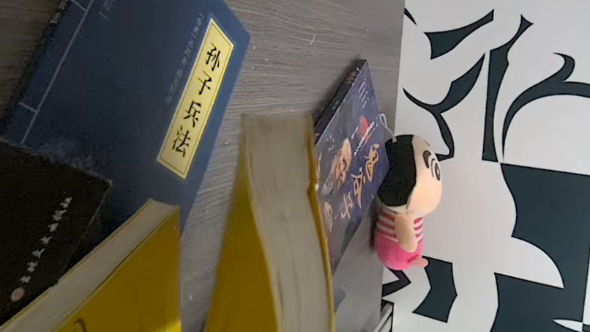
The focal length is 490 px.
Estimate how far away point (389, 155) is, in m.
0.679
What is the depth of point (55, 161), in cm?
19.5
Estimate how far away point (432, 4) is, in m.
0.808
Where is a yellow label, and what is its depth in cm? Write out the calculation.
Pixel: (214, 53)
Edge pixels: (170, 170), (222, 31)
Size in the image = √((222 - 170)² + (170 - 31)²) = 148 px
Physical size ≈ 9.0 cm
Depth = focal length · physical size / size in the image = 490 · 9.0 / 148 = 29.8 cm
